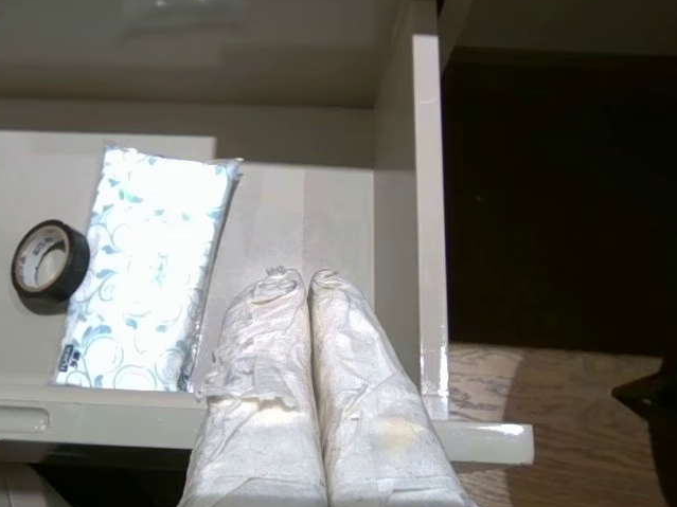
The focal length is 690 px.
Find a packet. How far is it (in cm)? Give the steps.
Pixel: (147, 269)
Opposite edges: (90, 260), (208, 287)
Apparent size = √((208 − 90)² + (287 − 260)²) = 121 px
Physical size ≈ 9.0 cm
Distance = focal length × physical size / apparent size = 690 × 9.0 / 121 = 51.3 cm
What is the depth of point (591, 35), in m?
0.529
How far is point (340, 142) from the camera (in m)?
0.566
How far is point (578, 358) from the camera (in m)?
0.907
